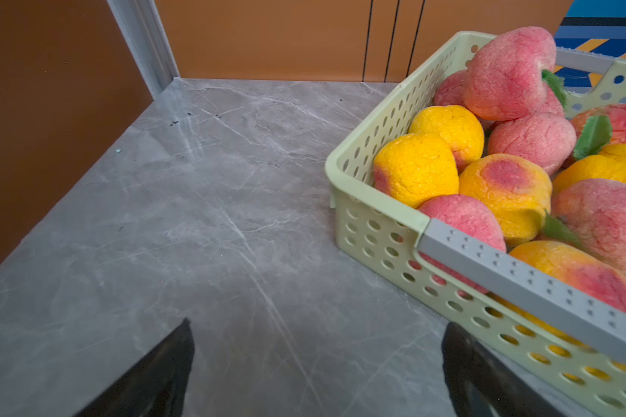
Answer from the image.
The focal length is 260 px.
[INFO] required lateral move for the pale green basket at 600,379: right
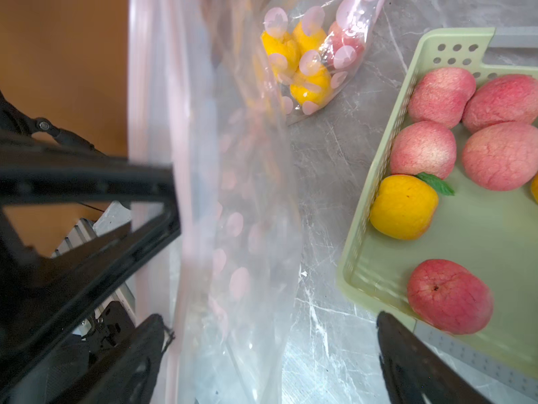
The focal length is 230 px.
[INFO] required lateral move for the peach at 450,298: right
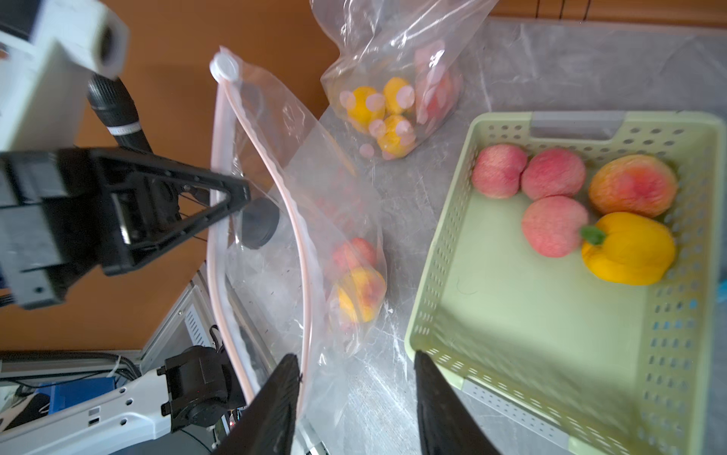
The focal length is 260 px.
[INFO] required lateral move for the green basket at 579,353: right
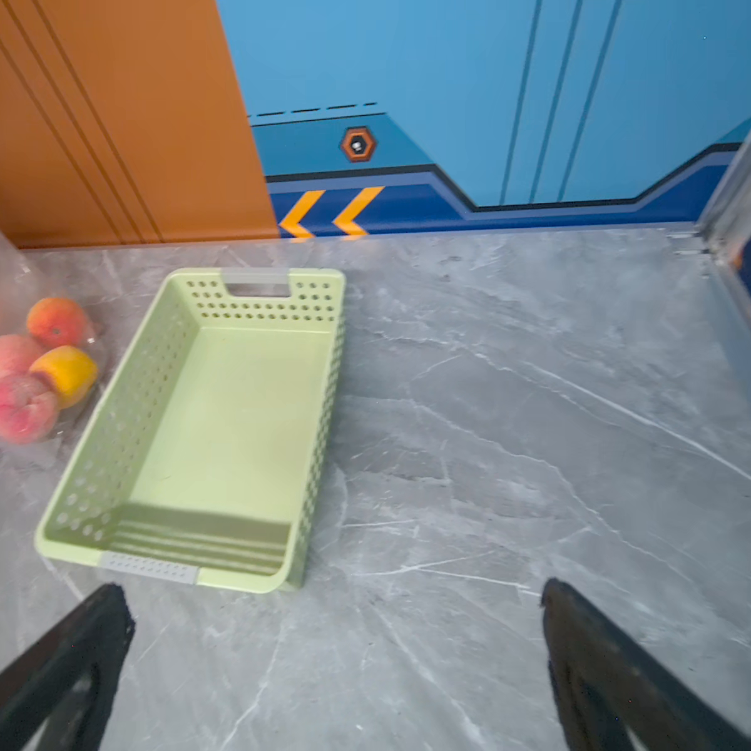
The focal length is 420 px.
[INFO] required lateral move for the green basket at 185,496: left
